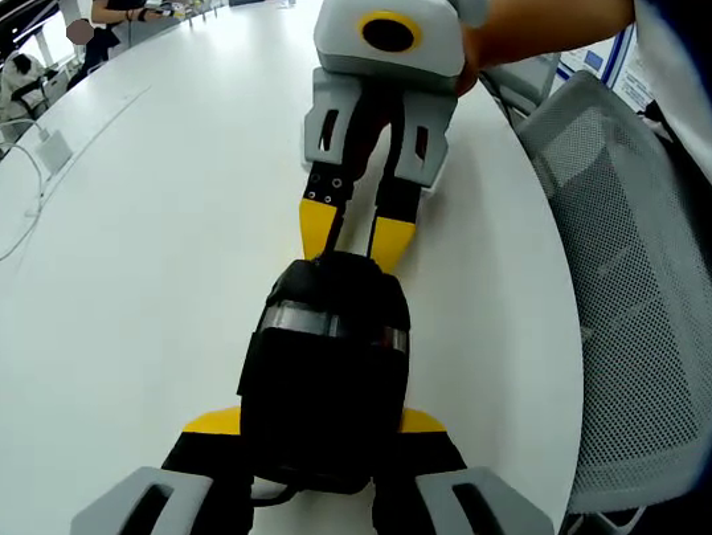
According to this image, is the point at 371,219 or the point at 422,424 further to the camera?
the point at 371,219

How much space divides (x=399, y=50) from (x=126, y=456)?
26.6cm

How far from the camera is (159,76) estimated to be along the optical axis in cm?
34.4

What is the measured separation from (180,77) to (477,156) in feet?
1.57

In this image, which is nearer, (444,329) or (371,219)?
(444,329)

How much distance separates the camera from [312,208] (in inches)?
6.03

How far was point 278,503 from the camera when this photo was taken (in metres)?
0.10

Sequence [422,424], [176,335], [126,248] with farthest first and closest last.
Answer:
1. [126,248]
2. [176,335]
3. [422,424]

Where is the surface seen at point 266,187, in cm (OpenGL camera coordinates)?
(-6.8, 6.3, -20.4)

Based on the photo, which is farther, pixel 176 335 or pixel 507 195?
pixel 507 195

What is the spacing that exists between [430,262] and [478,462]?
135mm

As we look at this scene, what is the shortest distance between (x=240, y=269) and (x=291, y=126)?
0.17 metres

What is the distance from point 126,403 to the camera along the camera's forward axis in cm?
11.2

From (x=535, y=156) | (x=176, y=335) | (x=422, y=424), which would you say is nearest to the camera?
(x=422, y=424)

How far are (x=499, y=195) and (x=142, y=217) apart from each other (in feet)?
1.04

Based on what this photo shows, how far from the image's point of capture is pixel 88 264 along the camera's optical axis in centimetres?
15.1

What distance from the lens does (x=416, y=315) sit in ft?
0.55

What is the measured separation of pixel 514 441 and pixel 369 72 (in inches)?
9.19

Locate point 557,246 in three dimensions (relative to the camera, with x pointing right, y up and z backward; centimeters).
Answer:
(19.4, 2.1, -21.6)

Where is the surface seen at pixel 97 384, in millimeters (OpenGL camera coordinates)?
(-166, -76, -111)

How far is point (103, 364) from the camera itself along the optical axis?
0.12 metres

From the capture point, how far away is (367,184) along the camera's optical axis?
0.710ft

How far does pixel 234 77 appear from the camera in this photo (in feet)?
1.04
